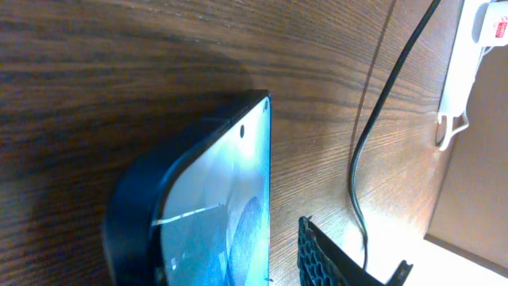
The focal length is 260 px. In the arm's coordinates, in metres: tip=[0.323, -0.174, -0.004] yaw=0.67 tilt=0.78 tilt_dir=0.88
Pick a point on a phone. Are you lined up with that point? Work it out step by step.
Phone: at (186, 226)
Spot straight below the gripper: (225, 216)
Error right in the picture ≈ -0.031 m
Error up in the picture ≈ 0.025 m (measured parallel to the ground, though from here the point appears below the landing spot)
Picture right, in the arm's axes = (cos(yaw), sin(yaw)) = (cos(0.67), sin(0.67)) = (0.784, 0.621)
Picture up, in the arm's axes = (-sin(yaw), cos(yaw)) = (-0.621, 0.784)
Move = error right × picture right + error up × picture up = -0.031 × (0.784, 0.621) + 0.025 × (-0.621, 0.784) = (-0.040, 0.000) m
New position = tip + move = (0.323, -0.174) + (-0.040, 0.000) = (0.283, -0.174) m
Length of the move = √((-0.040)² + 0.000²) = 0.040 m
Lined up (within 0.02 m)? 0.040 ≥ 0.02, so no
